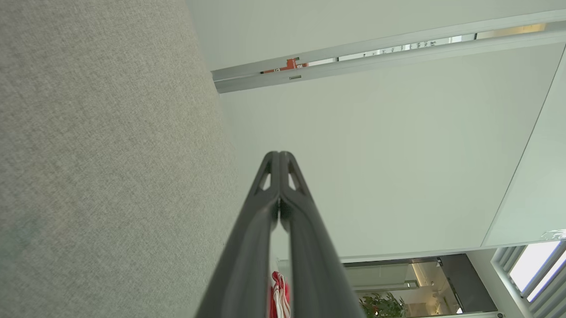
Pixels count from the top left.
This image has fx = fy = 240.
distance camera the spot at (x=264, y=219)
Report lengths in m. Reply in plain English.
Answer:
The camera sees the spot at (x=264, y=219) at a depth of 0.071 m.
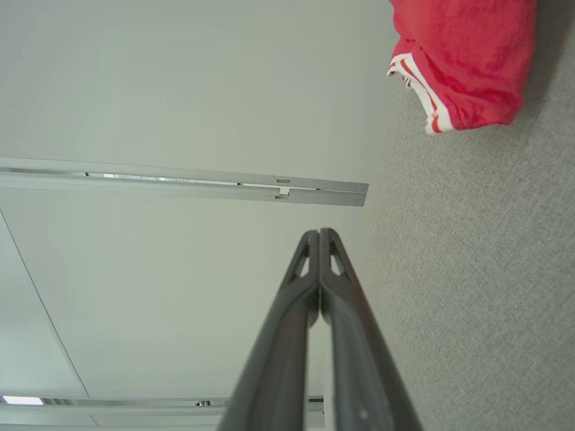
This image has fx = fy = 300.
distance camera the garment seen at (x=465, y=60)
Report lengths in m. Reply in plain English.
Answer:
The camera sees the garment seen at (x=465, y=60) at a depth of 0.149 m.
